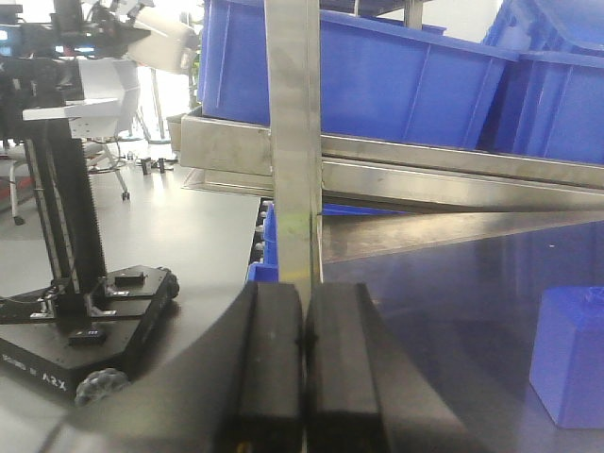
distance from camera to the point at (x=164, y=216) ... 2.45 m
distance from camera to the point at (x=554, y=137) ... 0.66 m
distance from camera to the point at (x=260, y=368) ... 0.08 m
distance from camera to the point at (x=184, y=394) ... 0.07 m
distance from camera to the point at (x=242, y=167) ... 0.61 m
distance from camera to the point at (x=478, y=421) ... 0.27 m
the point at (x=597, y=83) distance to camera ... 0.63 m
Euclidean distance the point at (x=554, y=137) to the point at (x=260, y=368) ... 0.70 m
